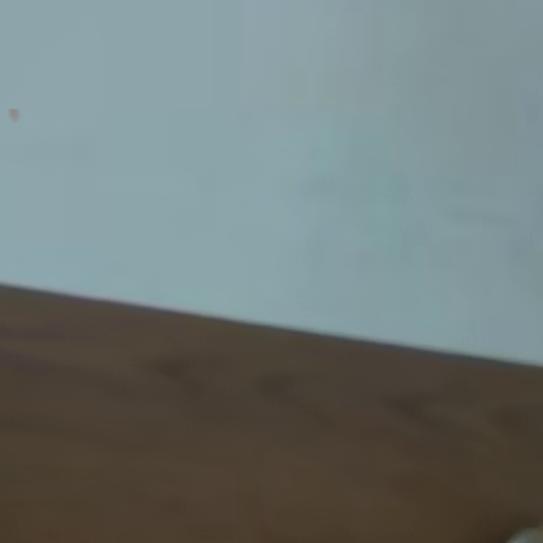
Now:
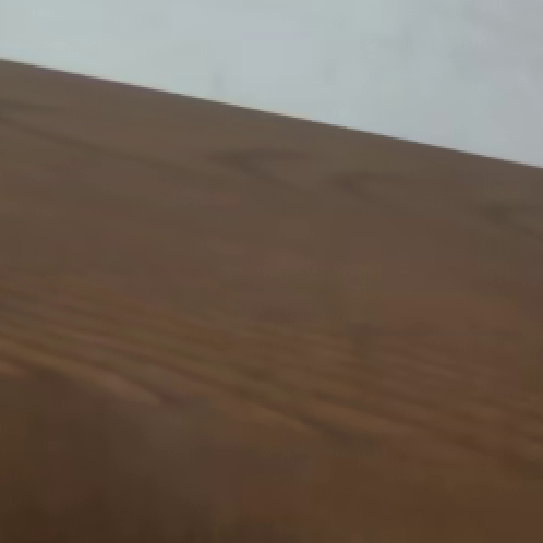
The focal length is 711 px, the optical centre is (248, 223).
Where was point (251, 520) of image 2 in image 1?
out of view
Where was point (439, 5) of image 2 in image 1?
[344, 220]
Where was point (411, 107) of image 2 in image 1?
[327, 306]
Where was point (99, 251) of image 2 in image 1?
[45, 481]
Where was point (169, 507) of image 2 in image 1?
out of view
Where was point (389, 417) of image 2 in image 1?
out of view
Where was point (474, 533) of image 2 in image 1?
out of view
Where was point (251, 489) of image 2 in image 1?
out of view
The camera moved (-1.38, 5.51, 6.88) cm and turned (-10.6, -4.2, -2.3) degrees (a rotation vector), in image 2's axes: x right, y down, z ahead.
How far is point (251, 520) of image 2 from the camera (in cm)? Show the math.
Match in image 1: out of view, so can't triangulate
Depth ≈ 27.2 cm
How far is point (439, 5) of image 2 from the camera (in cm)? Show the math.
Match in image 1: (344, 220)
Lens distortion: small
With the camera's turn undone = (344, 220) rotated by (10.6, 4.2, 2.3) degrees = (403, 91)
Shift in y = 91 - 5 = 86 px
Pixels from centre = 91 - 223 = -132 px
Depth = (focal length · move down - pixels from centre · move ahead) / shift = (711 · 5.51 - (-132) · 6.88) / 86 = (3917.61 - (-908.16)) / 86 = 4825.77 / 86 = 56.1 cm
